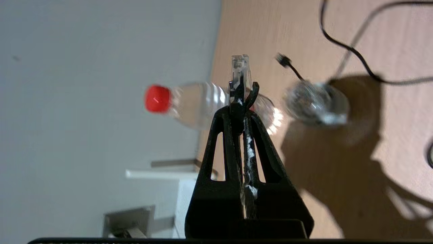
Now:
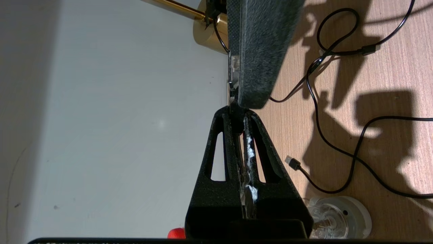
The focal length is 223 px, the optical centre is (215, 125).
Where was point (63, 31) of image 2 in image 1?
out of view
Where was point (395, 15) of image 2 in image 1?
out of view
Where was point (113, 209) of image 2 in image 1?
[78, 66]
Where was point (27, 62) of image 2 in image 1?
out of view
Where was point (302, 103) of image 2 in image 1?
out of view
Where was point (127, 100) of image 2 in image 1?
out of view
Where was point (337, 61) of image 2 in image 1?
out of view
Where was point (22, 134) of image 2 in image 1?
out of view
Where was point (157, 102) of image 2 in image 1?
out of view
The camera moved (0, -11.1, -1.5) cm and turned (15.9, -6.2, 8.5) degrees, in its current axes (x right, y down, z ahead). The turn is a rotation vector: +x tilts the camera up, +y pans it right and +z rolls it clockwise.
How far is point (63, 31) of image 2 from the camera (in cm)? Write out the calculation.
Match in image 1: out of view, so can't triangulate
Depth by eye ≈ 39.9 cm
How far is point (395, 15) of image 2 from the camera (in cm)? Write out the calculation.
Match in image 1: out of view, so can't triangulate
Depth by eye ≈ 29.1 cm
